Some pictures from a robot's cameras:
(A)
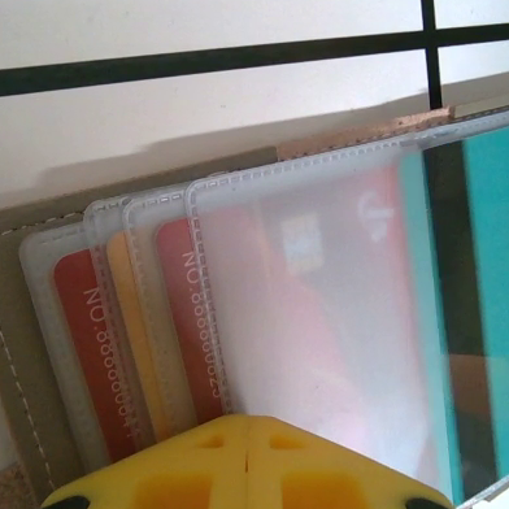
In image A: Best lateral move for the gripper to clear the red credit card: right.
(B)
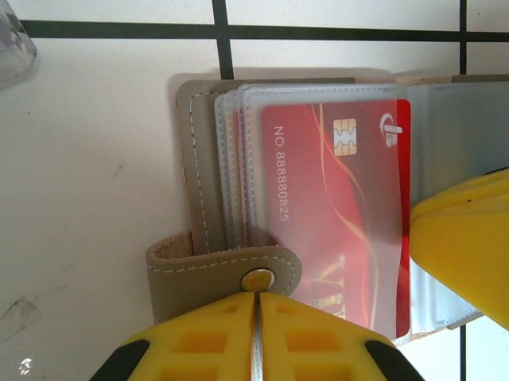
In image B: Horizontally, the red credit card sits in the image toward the right.
